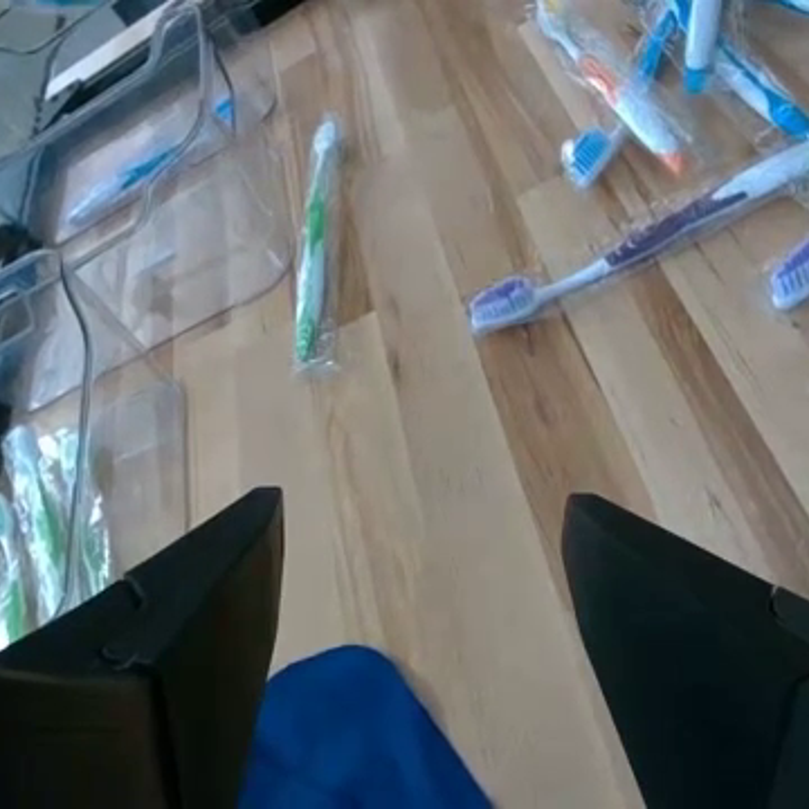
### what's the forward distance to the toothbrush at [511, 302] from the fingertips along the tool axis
About 9.3 inches.

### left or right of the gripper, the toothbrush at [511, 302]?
Right.

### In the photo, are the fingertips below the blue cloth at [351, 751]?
No.

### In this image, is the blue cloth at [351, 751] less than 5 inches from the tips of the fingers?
No.

